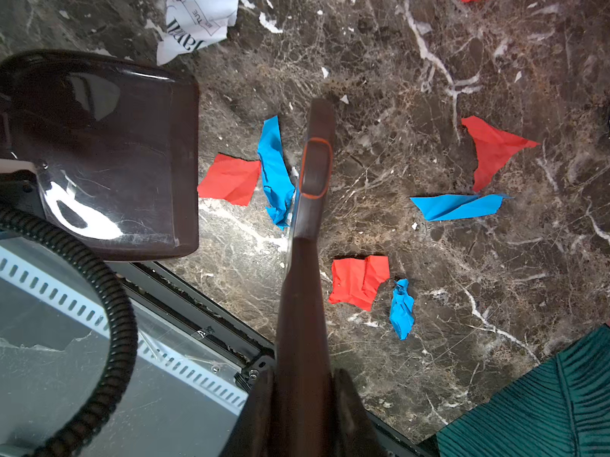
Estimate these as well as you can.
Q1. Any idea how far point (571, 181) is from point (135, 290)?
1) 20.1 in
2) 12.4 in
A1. 1)

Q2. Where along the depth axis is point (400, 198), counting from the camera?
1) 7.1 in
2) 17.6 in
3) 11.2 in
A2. 3)

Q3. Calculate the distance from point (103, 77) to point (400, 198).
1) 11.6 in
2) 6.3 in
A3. 1)

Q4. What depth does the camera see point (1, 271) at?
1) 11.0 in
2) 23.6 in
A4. 1)

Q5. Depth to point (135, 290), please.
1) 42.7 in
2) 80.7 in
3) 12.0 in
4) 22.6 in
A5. 3)

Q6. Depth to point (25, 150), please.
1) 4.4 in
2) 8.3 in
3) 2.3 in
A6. 2)

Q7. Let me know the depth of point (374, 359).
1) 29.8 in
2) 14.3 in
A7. 2)

